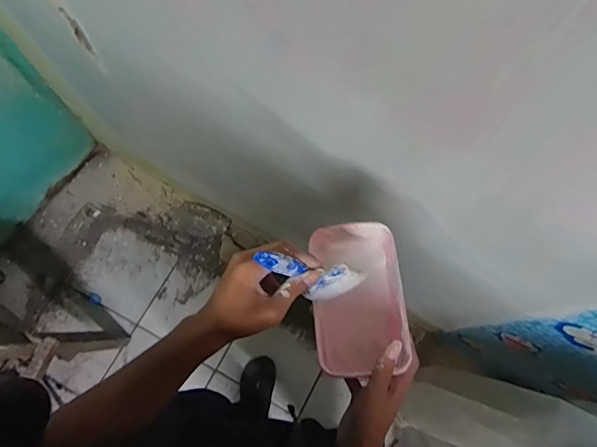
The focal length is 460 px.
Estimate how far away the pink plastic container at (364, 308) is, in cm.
58.9
